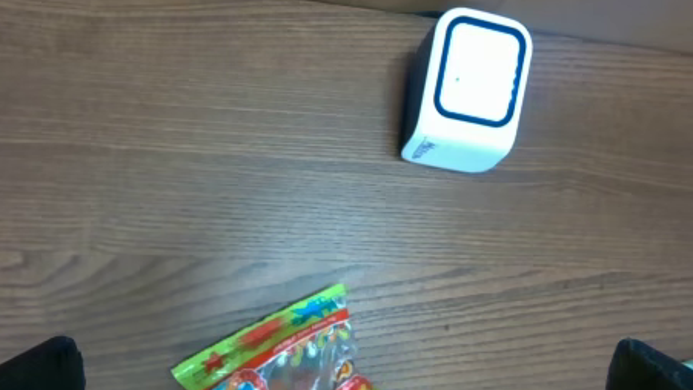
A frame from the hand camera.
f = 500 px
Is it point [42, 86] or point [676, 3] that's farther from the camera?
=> Point [676, 3].
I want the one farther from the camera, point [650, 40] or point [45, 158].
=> Point [650, 40].
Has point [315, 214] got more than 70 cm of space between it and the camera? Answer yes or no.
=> No.
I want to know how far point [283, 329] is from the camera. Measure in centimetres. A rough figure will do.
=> Approx. 39 cm.
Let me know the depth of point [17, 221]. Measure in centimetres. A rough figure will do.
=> Approx. 38 cm.
